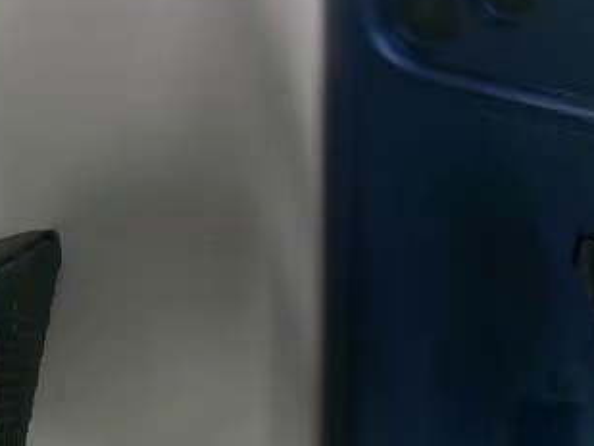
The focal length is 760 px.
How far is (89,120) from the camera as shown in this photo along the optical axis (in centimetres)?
10.8

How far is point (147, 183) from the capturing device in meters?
0.11

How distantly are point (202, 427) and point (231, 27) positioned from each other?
63 millimetres

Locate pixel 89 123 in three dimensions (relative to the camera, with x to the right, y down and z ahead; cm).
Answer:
(-3.0, -1.4, 10.7)

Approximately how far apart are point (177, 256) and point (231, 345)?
0.01m

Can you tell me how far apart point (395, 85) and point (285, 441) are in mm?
58

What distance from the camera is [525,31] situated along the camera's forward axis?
0.461 ft

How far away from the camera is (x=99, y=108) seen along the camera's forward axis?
0.356 ft

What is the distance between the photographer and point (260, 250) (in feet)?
0.38

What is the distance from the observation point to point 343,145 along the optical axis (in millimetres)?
120

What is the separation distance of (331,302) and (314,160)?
0.02 metres

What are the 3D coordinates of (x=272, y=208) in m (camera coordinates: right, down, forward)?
(-0.004, -0.002, 0.119)

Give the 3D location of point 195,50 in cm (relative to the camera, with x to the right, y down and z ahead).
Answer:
(-1.6, -2.7, 11.9)

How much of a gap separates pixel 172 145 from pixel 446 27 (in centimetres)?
5.3

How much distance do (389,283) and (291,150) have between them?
0.03 meters

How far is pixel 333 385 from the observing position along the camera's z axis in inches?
4.45

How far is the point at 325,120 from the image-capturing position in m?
0.12

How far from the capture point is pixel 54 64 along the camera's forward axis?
4.21 inches
